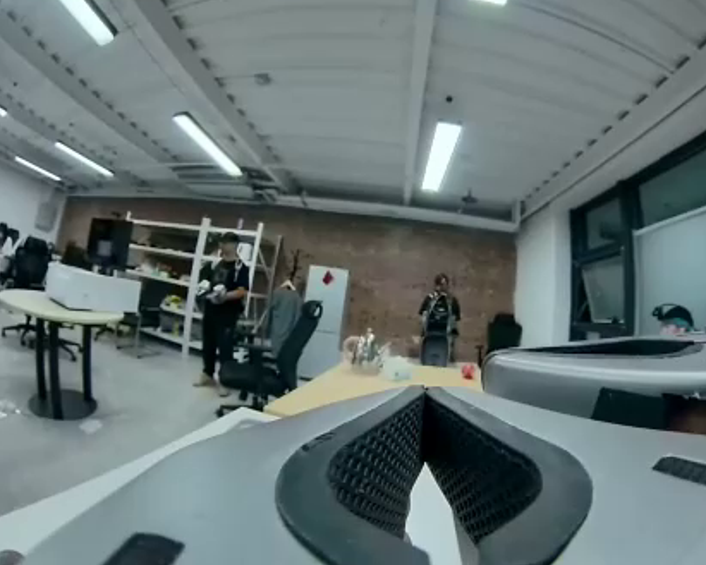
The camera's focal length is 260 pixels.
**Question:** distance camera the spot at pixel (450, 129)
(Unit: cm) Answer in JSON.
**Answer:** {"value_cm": 170}

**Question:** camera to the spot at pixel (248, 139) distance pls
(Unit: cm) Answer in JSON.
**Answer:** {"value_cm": 280}

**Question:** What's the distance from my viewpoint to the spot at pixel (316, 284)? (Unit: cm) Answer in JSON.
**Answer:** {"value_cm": 348}

